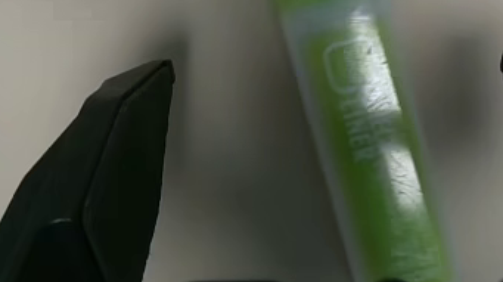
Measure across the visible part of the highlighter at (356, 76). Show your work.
Actual size ≈ 2.2 cm
Edge pixels: (300, 90), (393, 67)
Size in pixels = √((393 - 300)² + (90 - 67)²) = 96 px
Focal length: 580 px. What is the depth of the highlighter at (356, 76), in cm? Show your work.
Distance = focal length × actual size / size in pixels = 580 × 2.2 / 96 = 13.3 cm
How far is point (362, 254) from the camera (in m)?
0.137
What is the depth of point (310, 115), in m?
0.138
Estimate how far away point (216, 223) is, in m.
0.141
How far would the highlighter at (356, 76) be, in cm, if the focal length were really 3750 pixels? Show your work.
Distance = focal length × actual size / size in pixels = 3750 × 2.2 / 96 = 85.9 cm
